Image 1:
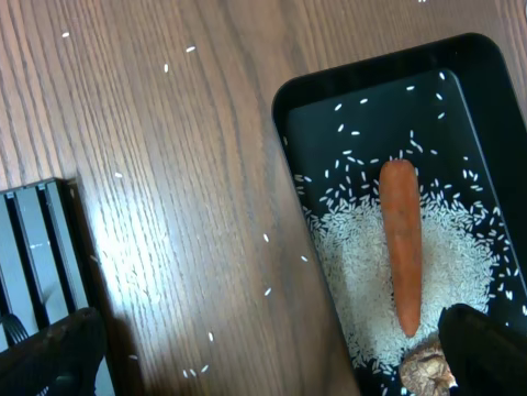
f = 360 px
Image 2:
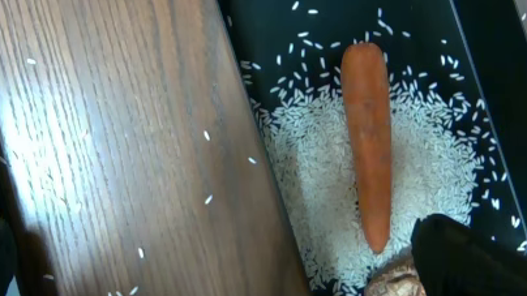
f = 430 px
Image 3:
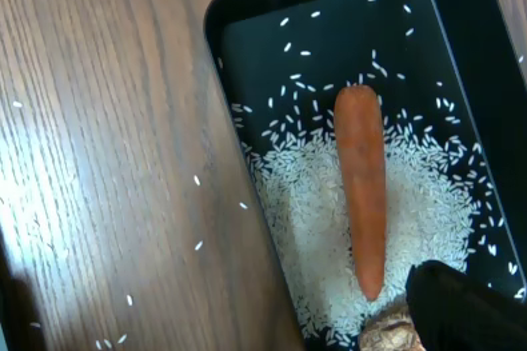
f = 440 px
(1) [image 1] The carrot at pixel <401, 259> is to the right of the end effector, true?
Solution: Yes
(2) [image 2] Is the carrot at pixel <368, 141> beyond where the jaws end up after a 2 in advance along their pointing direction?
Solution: Yes
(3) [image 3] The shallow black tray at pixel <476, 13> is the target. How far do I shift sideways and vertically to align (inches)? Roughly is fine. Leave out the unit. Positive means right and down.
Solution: 7, -1
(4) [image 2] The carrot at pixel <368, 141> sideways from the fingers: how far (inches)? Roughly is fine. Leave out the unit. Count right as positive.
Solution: 4
